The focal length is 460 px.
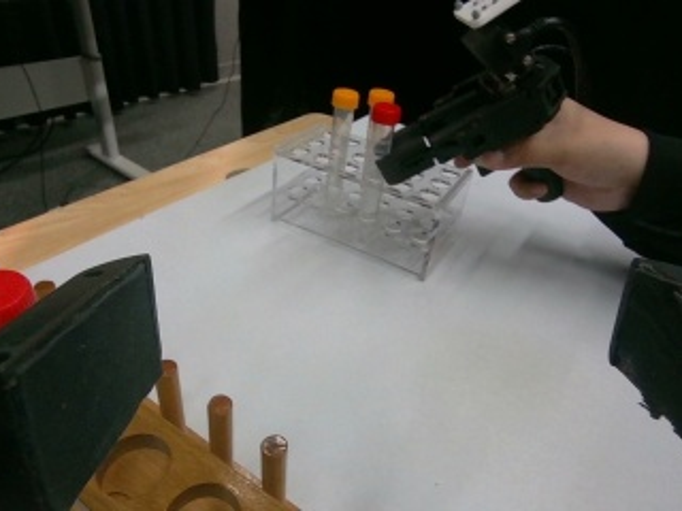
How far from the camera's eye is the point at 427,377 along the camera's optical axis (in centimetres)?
30.1

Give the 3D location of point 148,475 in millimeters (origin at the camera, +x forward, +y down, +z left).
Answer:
(149, 72, 63)

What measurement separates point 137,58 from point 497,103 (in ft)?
7.68

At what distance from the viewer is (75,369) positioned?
6.5 cm

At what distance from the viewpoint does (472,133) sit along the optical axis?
31.4 cm

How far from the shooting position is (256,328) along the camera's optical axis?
0.32 meters

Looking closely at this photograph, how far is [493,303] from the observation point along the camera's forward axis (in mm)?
369

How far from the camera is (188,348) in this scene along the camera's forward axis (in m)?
0.30

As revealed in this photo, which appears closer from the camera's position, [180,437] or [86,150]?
[180,437]

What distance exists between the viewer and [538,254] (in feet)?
1.42

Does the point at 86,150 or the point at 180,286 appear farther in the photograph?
the point at 86,150

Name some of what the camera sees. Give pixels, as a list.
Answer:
- clear rack [374,207]

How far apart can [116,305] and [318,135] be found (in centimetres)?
37.6

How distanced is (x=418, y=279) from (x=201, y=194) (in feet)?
0.76

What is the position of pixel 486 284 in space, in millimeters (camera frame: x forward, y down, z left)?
(387, 24, -122)

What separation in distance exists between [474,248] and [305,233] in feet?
0.51

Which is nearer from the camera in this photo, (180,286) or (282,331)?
(282,331)

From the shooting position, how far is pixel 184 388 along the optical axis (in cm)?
27.6
